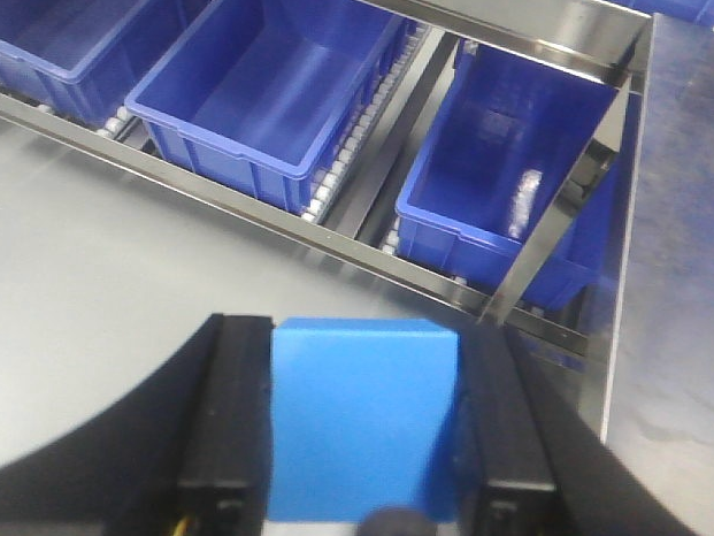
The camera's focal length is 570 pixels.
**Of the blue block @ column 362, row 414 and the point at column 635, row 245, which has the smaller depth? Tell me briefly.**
The blue block @ column 362, row 414 is nearer.

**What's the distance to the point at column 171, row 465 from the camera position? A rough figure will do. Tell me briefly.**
About 3 in.

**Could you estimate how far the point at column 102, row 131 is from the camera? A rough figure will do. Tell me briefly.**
Depth: 41 in.

